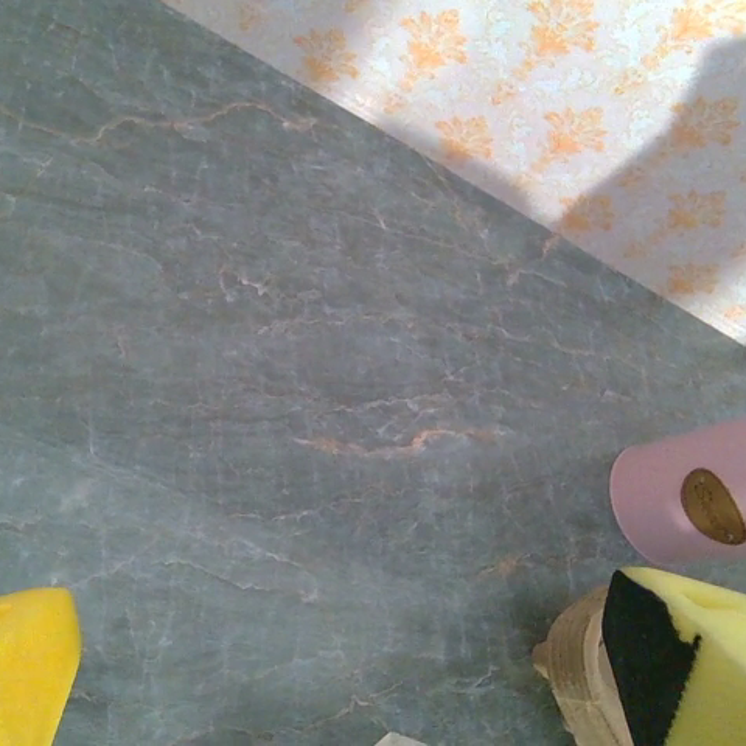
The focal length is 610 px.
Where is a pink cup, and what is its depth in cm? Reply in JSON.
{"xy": [723, 490], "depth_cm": 43.2}
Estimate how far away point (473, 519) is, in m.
0.458
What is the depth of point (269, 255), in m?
0.466
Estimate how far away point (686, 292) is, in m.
0.644
